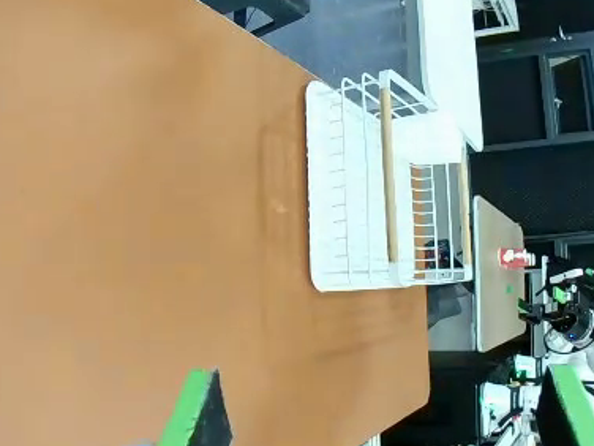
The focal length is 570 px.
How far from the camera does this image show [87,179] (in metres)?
0.484

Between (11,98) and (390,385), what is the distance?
84.6cm

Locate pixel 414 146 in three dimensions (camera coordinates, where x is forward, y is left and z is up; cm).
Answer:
(105.3, -21.9, 14.5)

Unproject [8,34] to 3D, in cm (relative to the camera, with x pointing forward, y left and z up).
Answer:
(40.9, 23.8, 15.0)

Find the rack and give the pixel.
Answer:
[386, 190]

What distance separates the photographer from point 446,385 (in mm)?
2070

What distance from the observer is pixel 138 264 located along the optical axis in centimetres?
52.9

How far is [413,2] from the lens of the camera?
1.421 metres

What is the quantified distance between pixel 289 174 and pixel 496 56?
5032 millimetres

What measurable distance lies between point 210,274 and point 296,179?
0.232 m

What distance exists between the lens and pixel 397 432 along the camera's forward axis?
85.19 inches

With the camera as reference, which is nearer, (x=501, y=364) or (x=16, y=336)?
(x=16, y=336)

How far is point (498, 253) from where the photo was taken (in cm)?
231.9

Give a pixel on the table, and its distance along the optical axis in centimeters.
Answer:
[63, 231], 45.7 centimeters

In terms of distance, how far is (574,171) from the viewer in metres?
4.695

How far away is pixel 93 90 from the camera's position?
0.493 metres

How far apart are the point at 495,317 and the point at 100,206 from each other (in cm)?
198.4

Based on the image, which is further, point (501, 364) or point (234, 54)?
point (501, 364)

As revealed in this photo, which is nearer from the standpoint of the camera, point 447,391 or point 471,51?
point 471,51
